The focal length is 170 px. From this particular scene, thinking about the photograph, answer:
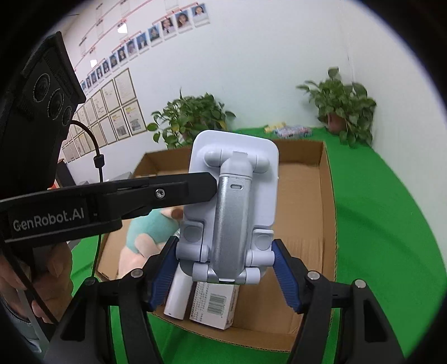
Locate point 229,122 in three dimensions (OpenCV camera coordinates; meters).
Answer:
(0.029, -0.574, 1.335)

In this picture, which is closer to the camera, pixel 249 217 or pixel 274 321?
pixel 249 217

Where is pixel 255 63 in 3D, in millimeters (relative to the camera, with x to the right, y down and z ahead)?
(219, -931, 989)

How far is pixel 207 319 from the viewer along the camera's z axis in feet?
0.703

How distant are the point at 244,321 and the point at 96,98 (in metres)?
2.552

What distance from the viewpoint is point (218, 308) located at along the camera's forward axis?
222 mm

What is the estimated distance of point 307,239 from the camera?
0.282 metres

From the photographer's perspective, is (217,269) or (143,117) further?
(143,117)

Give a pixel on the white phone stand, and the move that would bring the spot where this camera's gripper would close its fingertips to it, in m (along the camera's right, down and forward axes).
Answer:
(232,207), offset (0.003, -0.026, -0.019)

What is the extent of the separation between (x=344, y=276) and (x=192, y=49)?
158.4 centimetres

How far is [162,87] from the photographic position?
1.282 meters

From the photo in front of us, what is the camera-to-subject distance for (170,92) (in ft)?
4.260

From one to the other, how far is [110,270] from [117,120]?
197.1 centimetres

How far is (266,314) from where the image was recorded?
226mm

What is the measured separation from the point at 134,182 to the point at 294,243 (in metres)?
0.285

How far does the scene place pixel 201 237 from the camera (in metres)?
0.116

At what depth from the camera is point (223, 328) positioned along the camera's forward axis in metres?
0.201

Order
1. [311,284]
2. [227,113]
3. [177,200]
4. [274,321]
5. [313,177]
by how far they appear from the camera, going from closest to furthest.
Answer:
1. [311,284]
2. [177,200]
3. [274,321]
4. [313,177]
5. [227,113]
